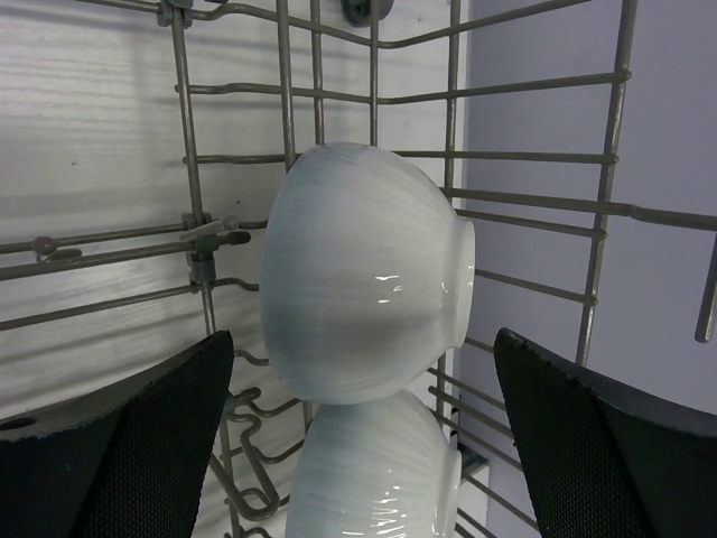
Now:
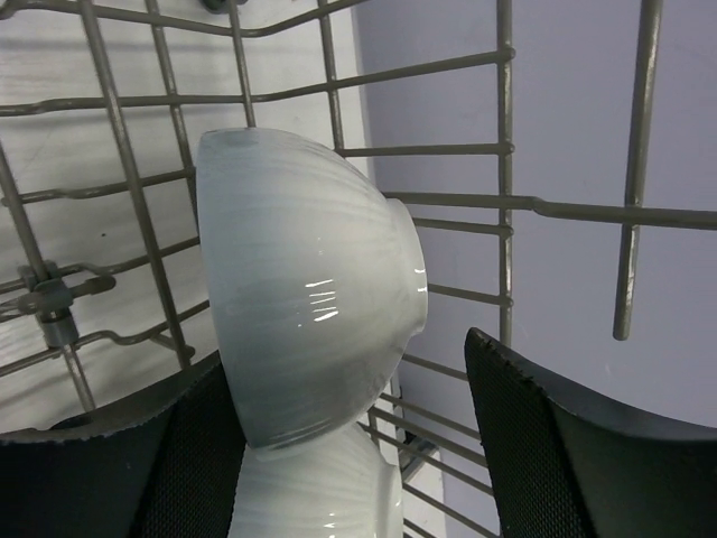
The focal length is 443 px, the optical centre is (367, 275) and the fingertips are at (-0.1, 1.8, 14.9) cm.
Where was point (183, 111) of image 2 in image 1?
[323, 104]
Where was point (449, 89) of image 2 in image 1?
[559, 103]
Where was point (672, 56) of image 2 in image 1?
out of view
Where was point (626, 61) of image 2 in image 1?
out of view
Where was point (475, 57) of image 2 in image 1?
[590, 77]
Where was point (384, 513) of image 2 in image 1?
[446, 491]
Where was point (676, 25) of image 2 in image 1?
out of view
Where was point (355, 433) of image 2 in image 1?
[422, 410]
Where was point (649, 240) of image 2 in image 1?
out of view
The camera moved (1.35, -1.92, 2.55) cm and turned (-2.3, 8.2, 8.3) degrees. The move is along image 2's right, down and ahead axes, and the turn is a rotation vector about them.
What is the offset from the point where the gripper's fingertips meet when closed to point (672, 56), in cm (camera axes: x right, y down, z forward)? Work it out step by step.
Same point in image 1: out of view, so can't triangulate
Depth ≈ 23.2 cm
Right of the camera ≈ 16.3 cm
Down from the camera ≈ -11.7 cm
From the fingertips = (right, down, depth) - fingertips = (16.3, -11.7, 23.2) - (-0.1, 1.8, 14.9) = (16.4, -13.5, 8.3) cm
Between the fingers? no
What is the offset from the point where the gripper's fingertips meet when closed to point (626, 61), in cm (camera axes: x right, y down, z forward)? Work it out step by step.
Same point in image 1: out of view, so can't triangulate
Depth ≈ 24.5 cm
Right of the camera ≈ 14.6 cm
Down from the camera ≈ -12.1 cm
From the fingertips = (right, down, depth) - fingertips = (14.6, -12.1, 24.5) - (-0.1, 1.8, 14.9) = (14.7, -13.9, 9.6) cm
Between the fingers? no
